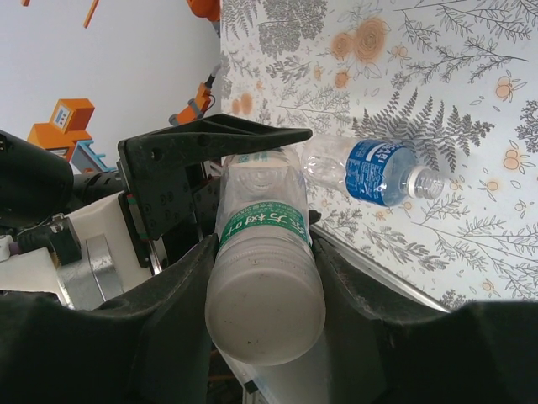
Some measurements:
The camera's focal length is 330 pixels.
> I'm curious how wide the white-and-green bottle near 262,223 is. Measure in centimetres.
I'd put it at 3.6 centimetres.
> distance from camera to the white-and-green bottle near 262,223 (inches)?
About 5.2 inches.
